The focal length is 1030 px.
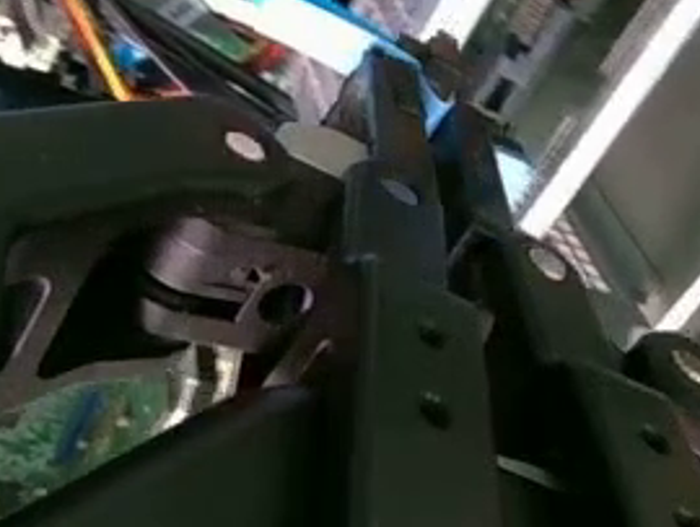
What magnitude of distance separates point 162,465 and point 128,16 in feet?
0.696

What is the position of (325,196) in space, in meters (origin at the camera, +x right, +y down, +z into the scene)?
(-0.003, -0.008, 0.116)

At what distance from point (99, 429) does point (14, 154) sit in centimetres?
32.3

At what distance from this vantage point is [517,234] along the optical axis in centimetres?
13.0

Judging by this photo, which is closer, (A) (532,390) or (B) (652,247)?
(A) (532,390)

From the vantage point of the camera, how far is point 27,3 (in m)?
0.258

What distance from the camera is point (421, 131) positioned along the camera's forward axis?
13.8cm

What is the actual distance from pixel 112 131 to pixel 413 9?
0.130 meters

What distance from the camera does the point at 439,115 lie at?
0.155m

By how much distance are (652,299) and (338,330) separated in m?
0.189

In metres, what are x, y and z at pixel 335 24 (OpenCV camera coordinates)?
(-0.002, -0.039, 0.165)

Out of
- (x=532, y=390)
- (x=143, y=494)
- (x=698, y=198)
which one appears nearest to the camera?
(x=143, y=494)

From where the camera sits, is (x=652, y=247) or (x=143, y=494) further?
(x=652, y=247)

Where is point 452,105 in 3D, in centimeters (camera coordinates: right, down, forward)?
(1.6, -2.4, 15.6)

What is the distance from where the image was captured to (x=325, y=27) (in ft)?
0.541

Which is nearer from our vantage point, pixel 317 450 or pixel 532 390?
pixel 317 450

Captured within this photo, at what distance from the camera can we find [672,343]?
124 millimetres

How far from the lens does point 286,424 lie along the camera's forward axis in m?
0.087

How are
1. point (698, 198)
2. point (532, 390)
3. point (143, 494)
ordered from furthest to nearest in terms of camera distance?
point (698, 198) → point (532, 390) → point (143, 494)

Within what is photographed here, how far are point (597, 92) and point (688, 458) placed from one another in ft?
0.424

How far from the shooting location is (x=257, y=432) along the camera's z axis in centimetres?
8.4

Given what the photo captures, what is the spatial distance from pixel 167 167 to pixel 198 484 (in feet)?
0.117

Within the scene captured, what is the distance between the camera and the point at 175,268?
10.8cm
